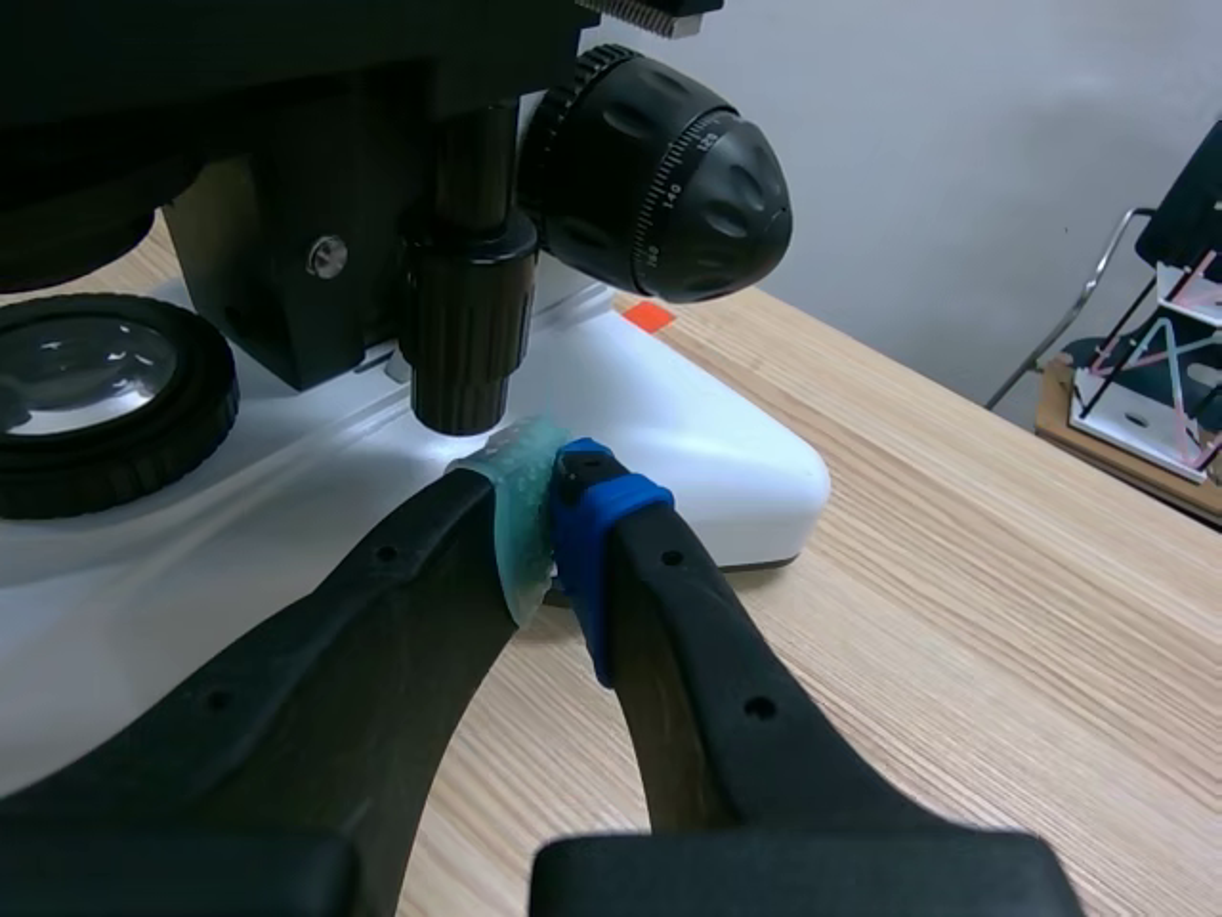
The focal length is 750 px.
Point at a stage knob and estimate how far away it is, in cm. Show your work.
Position in the image: (463, 325)
Opposite edges: (410, 260), (533, 274)
Size in the image = √((533 - 410)² + (274 - 260)²) = 124 px
Physical size ≈ 2.4 cm
Depth = focal length · physical size / size in the image = 750 · 2.4 / 124 = 14.5 cm
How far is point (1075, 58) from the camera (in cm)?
95.6
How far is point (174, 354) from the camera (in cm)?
17.0
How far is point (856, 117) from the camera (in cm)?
107.5
